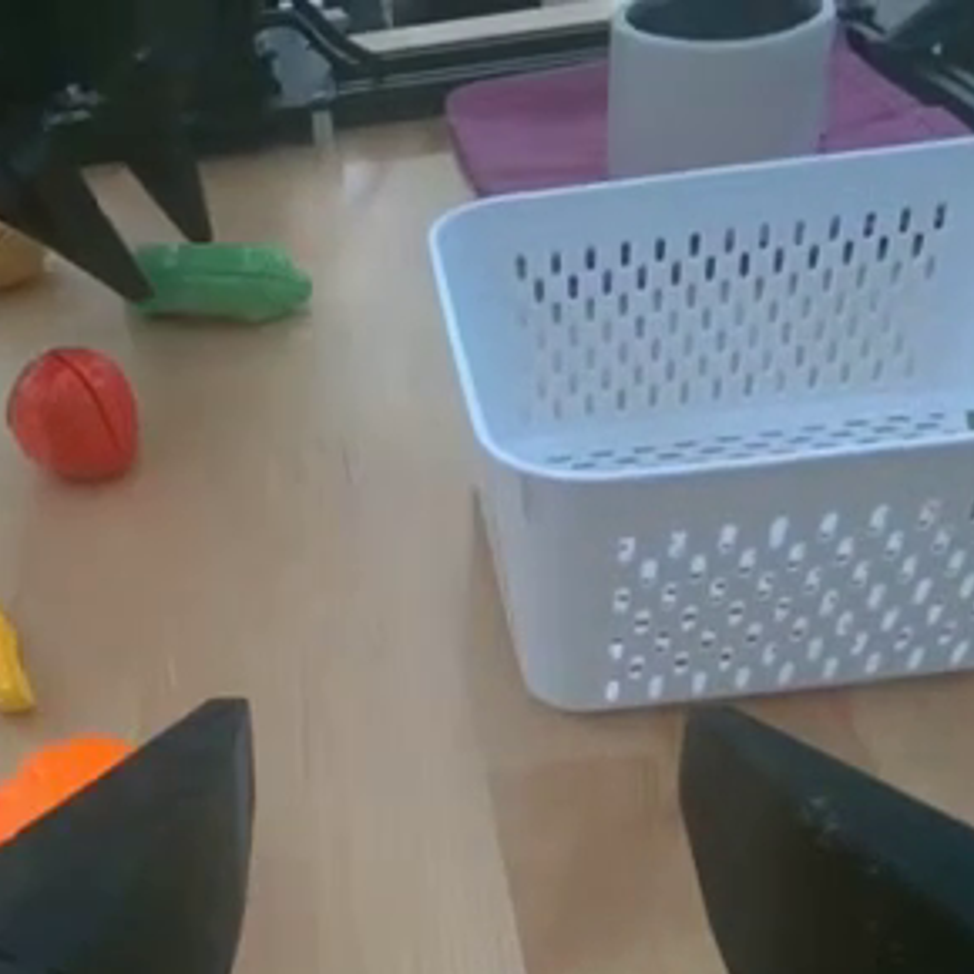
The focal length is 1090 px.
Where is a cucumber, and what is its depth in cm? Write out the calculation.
Location: (236, 283)
Edge pixels: (152, 283), (310, 283)
Size in pixels = 310 − 152 = 158 px
True size ≈ 6.9 cm
Depth = focal length × true size ÷ size in pixels = 1090 × 6.9 ÷ 158 = 47.6 cm
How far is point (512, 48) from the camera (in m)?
0.666
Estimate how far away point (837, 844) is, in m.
0.079
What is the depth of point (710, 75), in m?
0.477
